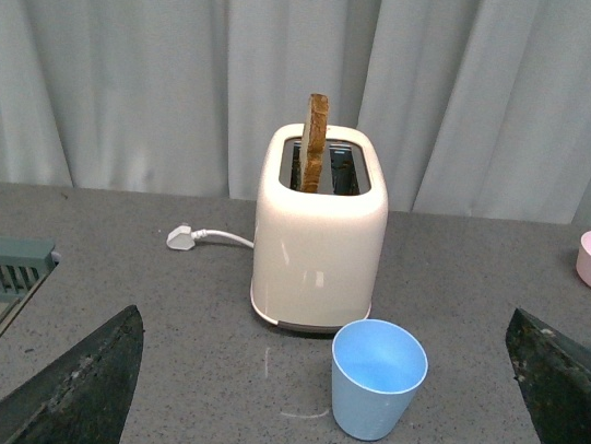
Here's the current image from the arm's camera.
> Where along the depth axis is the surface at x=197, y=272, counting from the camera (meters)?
0.556 meters
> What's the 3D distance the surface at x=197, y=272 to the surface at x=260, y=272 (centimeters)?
14.1 centimeters
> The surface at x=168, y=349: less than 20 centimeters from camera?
No
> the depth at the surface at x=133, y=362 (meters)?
0.091 meters
